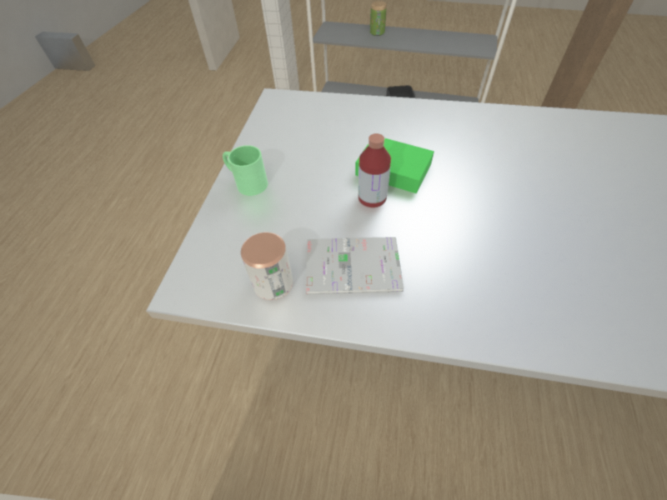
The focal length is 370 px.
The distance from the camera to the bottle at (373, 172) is 73 cm.
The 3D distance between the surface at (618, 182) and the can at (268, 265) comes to 79 cm.
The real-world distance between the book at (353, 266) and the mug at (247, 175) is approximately 30 cm.
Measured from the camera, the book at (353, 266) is 70 cm away.
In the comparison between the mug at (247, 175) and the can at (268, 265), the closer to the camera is the can.
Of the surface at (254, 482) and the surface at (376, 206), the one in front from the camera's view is the surface at (376, 206).
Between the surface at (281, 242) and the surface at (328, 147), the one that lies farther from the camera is the surface at (328, 147).
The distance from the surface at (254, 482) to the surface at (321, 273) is 81 cm.
